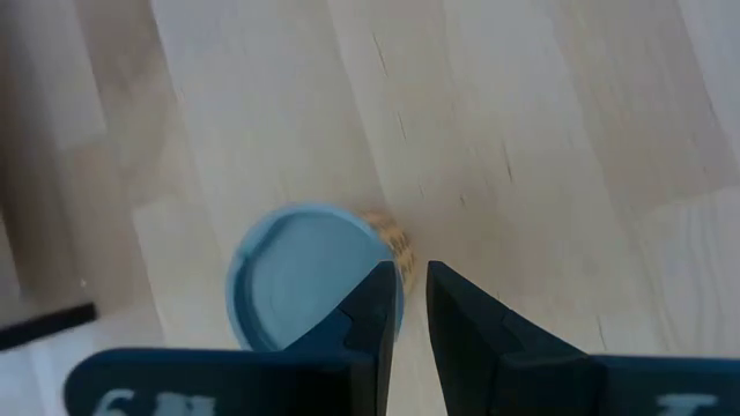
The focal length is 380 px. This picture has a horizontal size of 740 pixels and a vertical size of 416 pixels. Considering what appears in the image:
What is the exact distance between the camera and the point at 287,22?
188 mm

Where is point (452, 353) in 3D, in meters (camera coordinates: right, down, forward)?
(0.017, 0.030, 0.079)

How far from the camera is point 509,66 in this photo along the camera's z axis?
0.547 feet

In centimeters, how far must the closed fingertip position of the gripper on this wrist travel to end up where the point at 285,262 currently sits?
4.6

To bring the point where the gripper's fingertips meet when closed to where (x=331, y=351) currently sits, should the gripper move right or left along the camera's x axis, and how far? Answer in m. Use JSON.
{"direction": "left", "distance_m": 0.017}

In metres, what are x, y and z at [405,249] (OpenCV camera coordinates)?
(0.015, 0.017, 0.171)

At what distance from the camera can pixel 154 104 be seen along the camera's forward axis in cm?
20.4

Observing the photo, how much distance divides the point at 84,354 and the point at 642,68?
0.323 m

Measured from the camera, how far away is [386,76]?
178mm

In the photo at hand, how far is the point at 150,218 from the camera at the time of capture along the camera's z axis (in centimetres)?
20.6

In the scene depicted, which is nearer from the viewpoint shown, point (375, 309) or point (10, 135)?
point (375, 309)

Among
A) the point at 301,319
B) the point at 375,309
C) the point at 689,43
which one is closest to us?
the point at 375,309

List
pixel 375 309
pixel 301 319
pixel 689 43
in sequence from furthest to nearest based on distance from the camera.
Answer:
pixel 689 43 → pixel 301 319 → pixel 375 309

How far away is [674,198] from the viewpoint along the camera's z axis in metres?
0.155

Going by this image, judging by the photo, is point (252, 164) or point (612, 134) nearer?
point (612, 134)

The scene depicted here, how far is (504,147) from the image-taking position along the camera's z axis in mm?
168

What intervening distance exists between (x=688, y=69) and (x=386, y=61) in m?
0.127

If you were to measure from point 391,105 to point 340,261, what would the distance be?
0.282 ft

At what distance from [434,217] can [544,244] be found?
0.163ft

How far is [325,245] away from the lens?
129 mm

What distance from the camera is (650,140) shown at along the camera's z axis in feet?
0.512

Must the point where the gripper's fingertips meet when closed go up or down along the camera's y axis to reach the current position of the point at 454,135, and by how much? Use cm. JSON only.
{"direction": "up", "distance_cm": 5.4}

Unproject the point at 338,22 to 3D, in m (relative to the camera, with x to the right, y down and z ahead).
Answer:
(-0.017, -0.093, 0.182)

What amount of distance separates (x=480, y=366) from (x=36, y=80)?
28.8 centimetres

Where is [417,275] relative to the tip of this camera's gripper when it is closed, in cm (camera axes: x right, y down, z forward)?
(1.1, 1.1, 6.8)

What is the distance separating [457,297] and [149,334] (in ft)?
0.653

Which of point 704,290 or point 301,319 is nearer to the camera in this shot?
point 301,319
